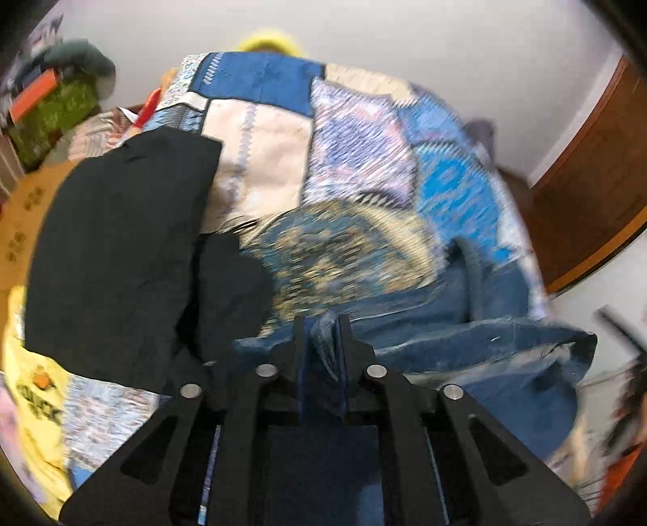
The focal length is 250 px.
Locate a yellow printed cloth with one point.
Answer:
(36, 388)

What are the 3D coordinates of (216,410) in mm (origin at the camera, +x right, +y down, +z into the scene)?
(-33, 45, 60)

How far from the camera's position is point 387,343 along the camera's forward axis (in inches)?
7.41

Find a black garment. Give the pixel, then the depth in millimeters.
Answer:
[121,259], 149 millimeters

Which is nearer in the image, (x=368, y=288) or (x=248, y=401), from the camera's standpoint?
(x=248, y=401)

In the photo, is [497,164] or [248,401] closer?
[248,401]

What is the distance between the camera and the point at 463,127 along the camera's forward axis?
488 millimetres

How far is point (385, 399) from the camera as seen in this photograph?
63 millimetres

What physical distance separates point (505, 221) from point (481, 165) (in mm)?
124

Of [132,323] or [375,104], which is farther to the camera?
[375,104]

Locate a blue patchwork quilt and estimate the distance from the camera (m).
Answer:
(356,153), 0.368 m

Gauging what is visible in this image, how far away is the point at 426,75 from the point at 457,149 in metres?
0.958

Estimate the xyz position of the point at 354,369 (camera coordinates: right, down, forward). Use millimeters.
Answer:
(11, 38, 81)

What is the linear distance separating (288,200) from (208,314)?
19.7 centimetres

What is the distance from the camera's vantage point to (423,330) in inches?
7.92

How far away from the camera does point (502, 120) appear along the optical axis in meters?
1.078

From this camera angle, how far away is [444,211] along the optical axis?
1.104 feet

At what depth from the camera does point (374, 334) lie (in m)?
0.194

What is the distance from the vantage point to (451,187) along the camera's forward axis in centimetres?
34.4

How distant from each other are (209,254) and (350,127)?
1.042ft
